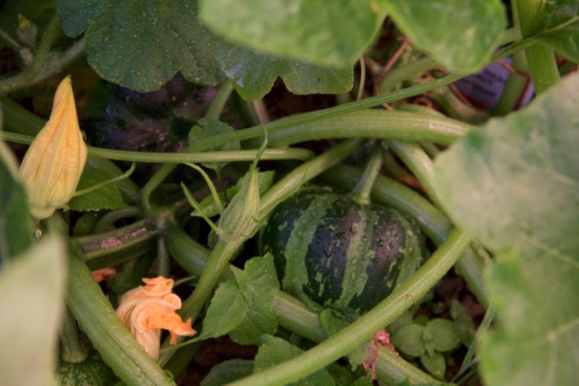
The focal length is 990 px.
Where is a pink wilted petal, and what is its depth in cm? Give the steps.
Location: (153, 314)
Endpoints: (138, 287), (172, 343)
Span in pixels = √((172 − 138)² + (343 − 287)²) = 66 px
Actual span ≈ 4.1 cm
Distance from the camera = focal length × actual span ÷ span in pixels = 990 × 4.1 ÷ 66 = 61.5 cm
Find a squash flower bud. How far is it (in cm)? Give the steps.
Location: (54, 157)
Endpoints: (40, 219), (69, 76)
Span in pixels = √((69 − 40)² + (219 − 76)²) = 146 px
Actual span ≈ 8.5 cm
Distance from the camera = focal length × actual span ÷ span in pixels = 990 × 8.5 ÷ 146 = 57.6 cm
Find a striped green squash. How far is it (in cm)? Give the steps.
Location: (340, 249)
Endpoints: (261, 236), (420, 261)
Span in pixels = √((420 − 261)² + (261 − 236)²) = 161 px
Actual span ≈ 11.5 cm
Distance from the camera = focal length × actual span ÷ span in pixels = 990 × 11.5 ÷ 161 = 70.7 cm
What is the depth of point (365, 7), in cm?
47.8
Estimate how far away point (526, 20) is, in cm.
61.2
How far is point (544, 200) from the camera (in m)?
0.480
